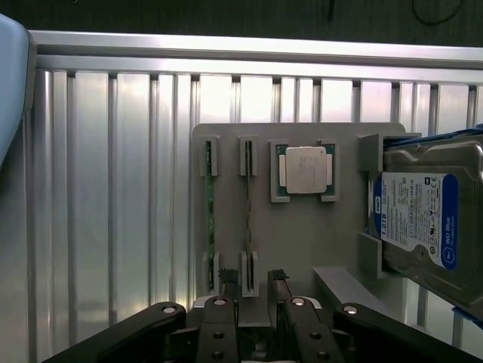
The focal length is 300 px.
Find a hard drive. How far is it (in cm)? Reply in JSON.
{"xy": [425, 200], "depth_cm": 20.2}
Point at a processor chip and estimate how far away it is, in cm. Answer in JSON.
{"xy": [306, 162], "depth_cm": 27.4}
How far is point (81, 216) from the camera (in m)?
0.29
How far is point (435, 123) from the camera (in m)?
0.30
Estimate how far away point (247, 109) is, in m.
0.29
